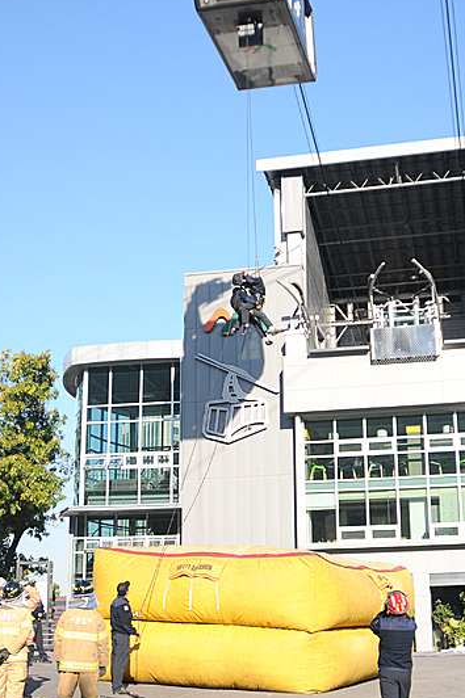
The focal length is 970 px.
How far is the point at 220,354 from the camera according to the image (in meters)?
30.7

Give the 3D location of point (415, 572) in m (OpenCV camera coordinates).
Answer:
(5.24, 6.39, 27.95)

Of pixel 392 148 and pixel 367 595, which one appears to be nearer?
pixel 367 595

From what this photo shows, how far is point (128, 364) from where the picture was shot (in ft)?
110

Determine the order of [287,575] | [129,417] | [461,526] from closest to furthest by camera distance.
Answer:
1. [287,575]
2. [461,526]
3. [129,417]

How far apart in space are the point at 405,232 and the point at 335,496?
1268 cm

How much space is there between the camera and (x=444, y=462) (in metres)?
28.7

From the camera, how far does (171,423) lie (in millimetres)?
32829

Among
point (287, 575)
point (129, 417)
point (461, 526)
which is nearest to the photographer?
point (287, 575)

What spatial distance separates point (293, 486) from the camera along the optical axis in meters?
29.4

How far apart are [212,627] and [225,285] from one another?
18.4 metres

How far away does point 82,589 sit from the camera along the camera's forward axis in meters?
10.6

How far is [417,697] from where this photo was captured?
13219 millimetres

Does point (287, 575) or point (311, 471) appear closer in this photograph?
point (287, 575)

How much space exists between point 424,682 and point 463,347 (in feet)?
48.4

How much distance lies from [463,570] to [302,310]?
359 inches

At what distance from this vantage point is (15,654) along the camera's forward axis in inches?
394

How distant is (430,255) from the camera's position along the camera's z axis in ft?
128

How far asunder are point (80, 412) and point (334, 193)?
11572 mm

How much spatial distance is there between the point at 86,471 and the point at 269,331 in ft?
43.5

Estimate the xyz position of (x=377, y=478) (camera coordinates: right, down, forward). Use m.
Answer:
(4.33, 3.85, 29.04)

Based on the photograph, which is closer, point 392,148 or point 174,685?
point 174,685

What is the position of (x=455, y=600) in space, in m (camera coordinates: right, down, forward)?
(6.40, 7.22, 28.12)
